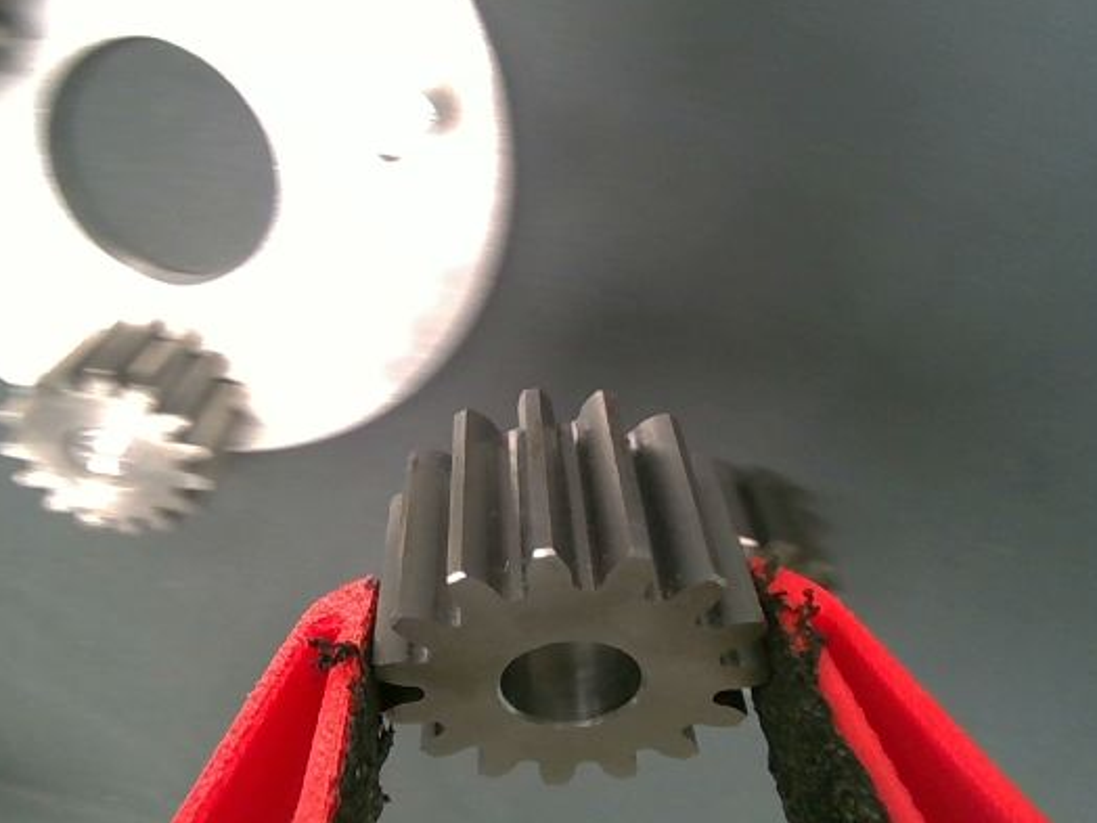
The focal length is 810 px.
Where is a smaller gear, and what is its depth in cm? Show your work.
Location: (120, 432)
Endpoints: (45, 491), (225, 365)
Apparent size = sqrt((225 - 45)^2 + (491 - 365)^2) = 220 px
Real size: about 4.6 cm
Distance from the camera = focal length * real size / apparent size = 810 * 4.6 / 220 = 16.9 cm
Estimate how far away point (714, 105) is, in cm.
15.9
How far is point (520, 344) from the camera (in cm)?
18.7
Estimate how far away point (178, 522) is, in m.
0.219
